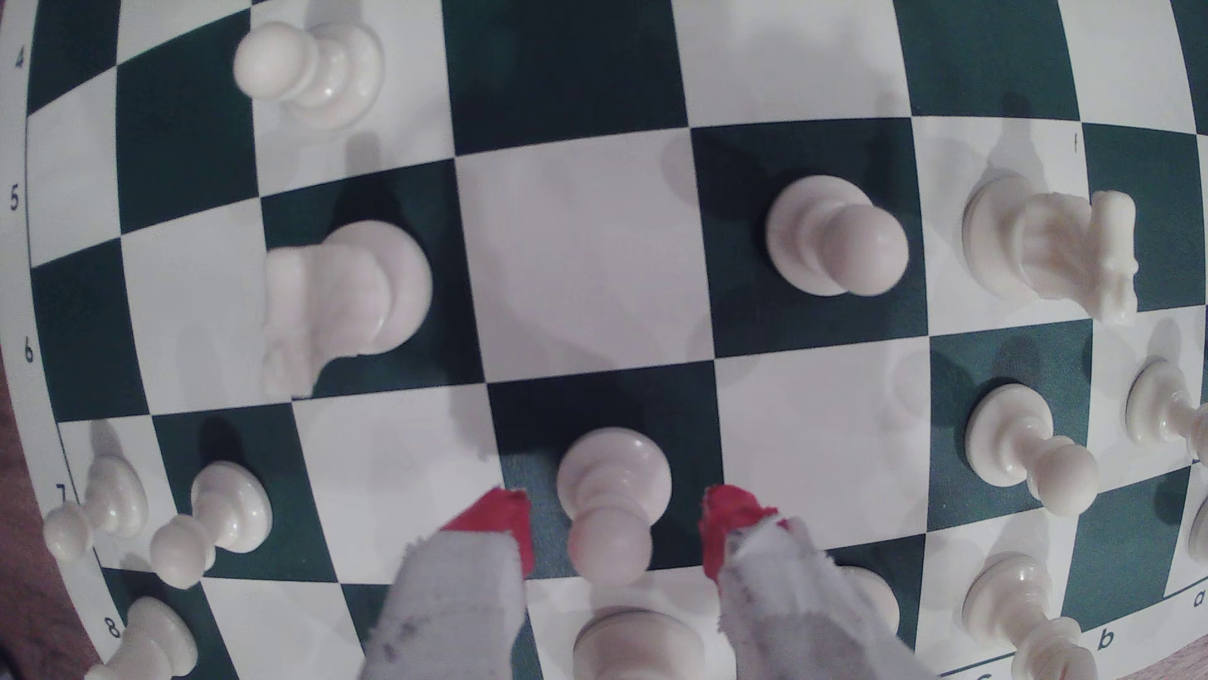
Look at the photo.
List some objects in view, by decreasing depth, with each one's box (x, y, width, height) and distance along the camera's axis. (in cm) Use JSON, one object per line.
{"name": "white chess pawn", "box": [839, 566, 61, 67], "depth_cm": 13.1}
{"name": "white chess pawn", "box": [962, 554, 135, 126], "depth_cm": 12.5}
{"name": "white chess pawn", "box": [43, 455, 105, 106], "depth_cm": 12.4}
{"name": "white chess pawn", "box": [150, 462, 122, 127], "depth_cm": 12.3}
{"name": "green white chessboard", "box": [0, 0, 1208, 680], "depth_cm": 11.8}
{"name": "white chess pawn", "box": [1125, 360, 83, 98], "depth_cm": 11.8}
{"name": "white chess pawn", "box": [965, 384, 134, 132], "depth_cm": 11.7}
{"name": "white chess pawn", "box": [557, 428, 114, 157], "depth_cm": 11.6}
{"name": "white chess pawn", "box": [262, 220, 170, 177], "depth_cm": 10.5}
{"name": "white chess pawn", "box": [963, 176, 175, 149], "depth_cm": 10.5}
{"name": "white chess pawn", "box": [233, 21, 151, 108], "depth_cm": 10.2}
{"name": "white chess pawn", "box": [766, 176, 143, 120], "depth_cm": 9.7}

